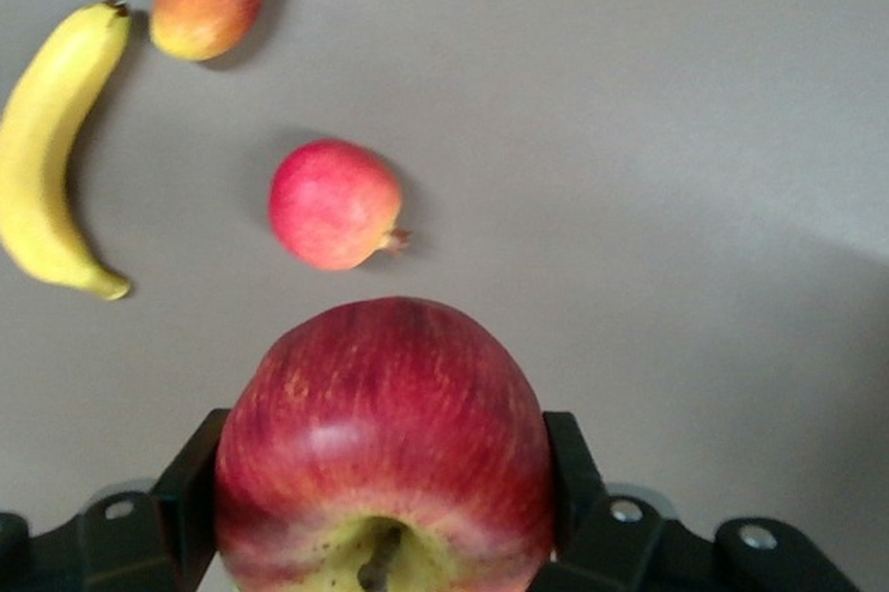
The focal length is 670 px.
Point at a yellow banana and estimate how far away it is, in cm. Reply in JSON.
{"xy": [53, 98], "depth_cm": 39.9}
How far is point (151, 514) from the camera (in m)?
0.110
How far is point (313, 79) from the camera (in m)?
0.426
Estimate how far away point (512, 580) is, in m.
0.125
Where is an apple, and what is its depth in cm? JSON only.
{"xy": [383, 467], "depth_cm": 11.8}
